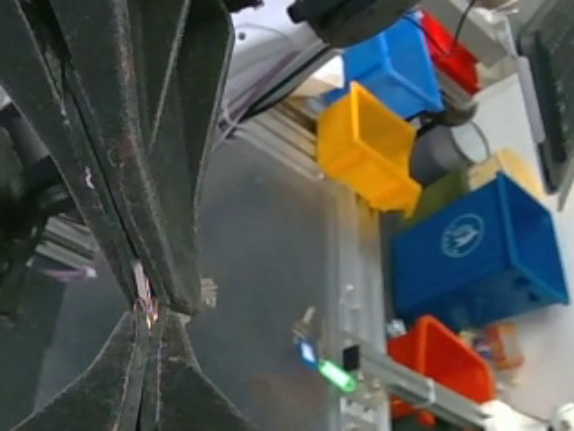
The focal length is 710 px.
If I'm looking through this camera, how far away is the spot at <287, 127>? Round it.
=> About 103 centimeters
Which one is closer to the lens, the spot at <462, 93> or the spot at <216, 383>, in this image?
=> The spot at <216, 383>
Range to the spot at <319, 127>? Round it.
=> About 107 centimeters
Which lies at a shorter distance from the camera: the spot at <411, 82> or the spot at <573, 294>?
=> The spot at <411, 82>
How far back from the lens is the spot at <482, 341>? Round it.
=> About 257 centimeters
